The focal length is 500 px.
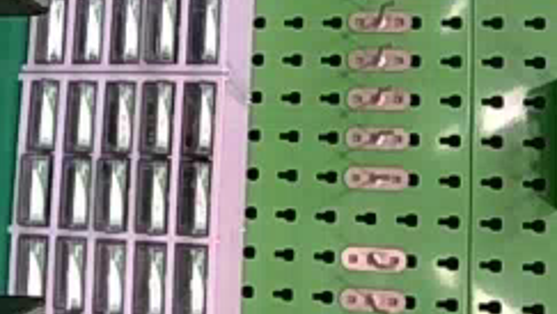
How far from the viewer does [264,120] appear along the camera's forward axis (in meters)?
0.64

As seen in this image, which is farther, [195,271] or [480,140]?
[480,140]

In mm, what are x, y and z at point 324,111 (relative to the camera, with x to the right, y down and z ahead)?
(58, -58, 632)

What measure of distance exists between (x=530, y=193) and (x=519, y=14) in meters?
0.22

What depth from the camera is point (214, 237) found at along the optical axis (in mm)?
485

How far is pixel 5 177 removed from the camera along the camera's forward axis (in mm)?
503

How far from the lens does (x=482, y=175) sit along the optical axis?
60.5cm

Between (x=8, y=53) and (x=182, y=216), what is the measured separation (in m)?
0.25

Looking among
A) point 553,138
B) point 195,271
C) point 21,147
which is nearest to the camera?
point 195,271

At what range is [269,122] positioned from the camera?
638 millimetres

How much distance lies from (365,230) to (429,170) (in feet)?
0.35

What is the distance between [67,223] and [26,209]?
0.150 feet

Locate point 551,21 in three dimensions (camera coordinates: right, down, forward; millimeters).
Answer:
(334, -166, 609)

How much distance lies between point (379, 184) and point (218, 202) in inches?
8.51

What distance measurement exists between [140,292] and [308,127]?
0.933 feet

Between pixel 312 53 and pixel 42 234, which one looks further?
pixel 312 53

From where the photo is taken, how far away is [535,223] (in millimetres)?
600

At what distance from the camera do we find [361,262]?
61.2 cm

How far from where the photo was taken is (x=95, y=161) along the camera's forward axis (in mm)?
493

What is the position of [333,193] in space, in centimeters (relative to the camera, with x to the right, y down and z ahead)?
(6.9, 4.6, 62.3)

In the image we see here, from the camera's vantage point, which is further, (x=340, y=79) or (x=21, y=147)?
(x=340, y=79)

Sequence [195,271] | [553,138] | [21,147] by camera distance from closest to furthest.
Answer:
[195,271] < [21,147] < [553,138]

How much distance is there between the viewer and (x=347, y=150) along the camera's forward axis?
2.051ft
